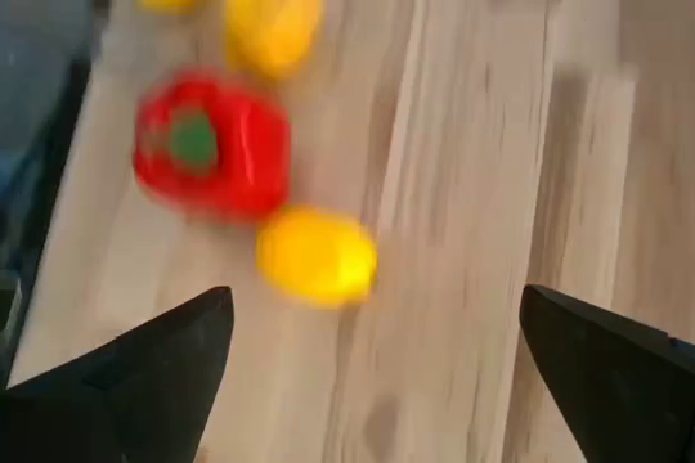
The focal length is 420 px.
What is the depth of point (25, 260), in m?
0.283
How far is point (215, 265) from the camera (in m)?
0.267
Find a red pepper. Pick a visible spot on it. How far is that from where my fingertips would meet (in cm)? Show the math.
Where the fingertips would meet: at (386, 305), depth ≈ 10.9 cm
Red pepper: at (240, 190), depth ≈ 20.3 cm
Ahead = object depth - fingertip depth = 20.3 - 10.9 = 9.4 cm
Right of the fingertips ≈ -6.2 cm
Down from the fingertips ≈ -3.9 cm
Distance = √(ahead² + right² + down²) = √(9.4² + (-6.2)² + (-3.9)²) = 11.9 cm
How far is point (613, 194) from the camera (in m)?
0.230
